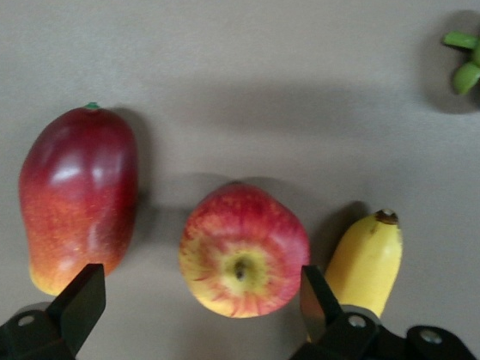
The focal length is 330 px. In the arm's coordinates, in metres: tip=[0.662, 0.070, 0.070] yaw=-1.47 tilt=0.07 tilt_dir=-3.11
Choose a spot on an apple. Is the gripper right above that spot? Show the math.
Apple: pixel (244, 250)
Where the gripper would land: (203, 273)
Offset right in the picture ≈ 0.021 m
Offset up in the picture ≈ 0.012 m
Picture right, in the arm's axes = (cos(yaw), sin(yaw)) = (cos(-1.47), sin(-1.47)) = (0.101, -0.995)
Picture up, in the arm's axes = (-sin(yaw), cos(yaw)) = (0.995, 0.101)
Move = offset right * picture right + offset up * picture up = 0.021 * (0.101, -0.995) + 0.012 * (0.995, 0.101) = (0.014, -0.020) m
Goal = tip + move = (0.662, 0.070) + (0.014, -0.020) = (0.676, 0.050) m
Length of the move = sqrt(0.014^2 + (-0.020)^2) = 0.024 m
Lined up (within 0.02 m)? 0.024 >= 0.02, so no
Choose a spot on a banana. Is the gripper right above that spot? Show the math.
Banana: pixel (361, 273)
Where the gripper would land: (203, 273)
Offset right in the picture ≈ 0.096 m
Offset up in the picture ≈ -0.019 m
Picture right, in the arm's axes = (cos(yaw), sin(yaw)) = (cos(-1.47), sin(-1.47)) = (0.101, -0.995)
Picture up, in the arm's axes = (-sin(yaw), cos(yaw)) = (0.995, 0.101)
Move = offset right * picture right + offset up * picture up = 0.096 * (0.101, -0.995) + (-0.019) * (0.995, 0.101) = (-0.009, -0.097) m
Goal = tip + move = (0.662, 0.070) + (-0.009, -0.097) = (0.653, -0.027) m
Length of the move = sqrt((-0.009)^2 + (-0.097)^2) = 0.097 m
Lined up (within 0.02 m)? 0.097 >= 0.02, so no
